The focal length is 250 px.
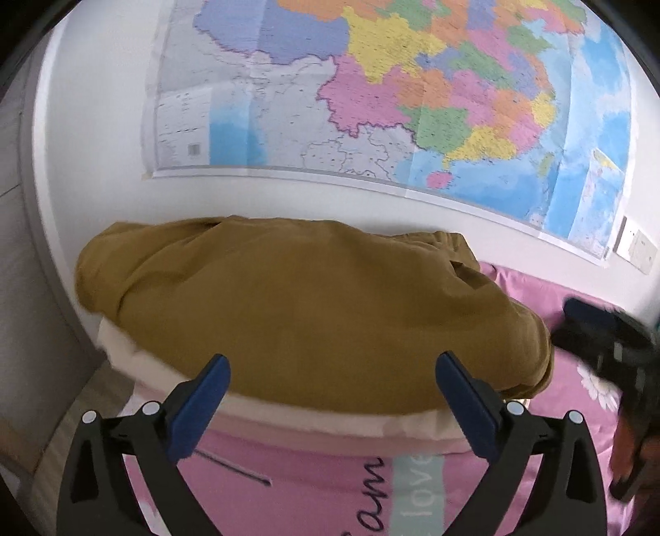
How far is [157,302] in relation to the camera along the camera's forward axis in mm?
142

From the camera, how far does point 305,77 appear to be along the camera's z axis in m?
0.249

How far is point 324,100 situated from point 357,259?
0.735ft

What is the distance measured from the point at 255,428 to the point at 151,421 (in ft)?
0.417

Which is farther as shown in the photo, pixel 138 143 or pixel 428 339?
pixel 138 143

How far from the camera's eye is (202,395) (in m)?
0.077

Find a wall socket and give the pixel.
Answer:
[637,252]

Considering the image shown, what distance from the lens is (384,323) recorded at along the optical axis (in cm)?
15.4

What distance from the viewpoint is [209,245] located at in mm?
209

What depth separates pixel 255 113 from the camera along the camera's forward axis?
11.18 inches

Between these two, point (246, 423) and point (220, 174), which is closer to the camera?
point (246, 423)

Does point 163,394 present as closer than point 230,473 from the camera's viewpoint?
No

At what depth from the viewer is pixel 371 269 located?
0.199 meters

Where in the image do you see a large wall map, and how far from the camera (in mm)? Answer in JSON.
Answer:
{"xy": [392, 103], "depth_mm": 252}

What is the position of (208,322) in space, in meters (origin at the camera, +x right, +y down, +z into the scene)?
(-0.071, 0.022, 0.140)

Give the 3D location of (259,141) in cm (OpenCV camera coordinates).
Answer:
(-9.3, -20.1, 30.7)

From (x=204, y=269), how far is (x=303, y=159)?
0.718 ft

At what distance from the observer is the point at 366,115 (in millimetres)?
268

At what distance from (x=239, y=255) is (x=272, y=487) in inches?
7.18

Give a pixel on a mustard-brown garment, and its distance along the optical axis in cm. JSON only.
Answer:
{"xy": [314, 313], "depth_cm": 15.5}

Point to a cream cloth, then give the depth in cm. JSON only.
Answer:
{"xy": [330, 421], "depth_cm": 14.5}
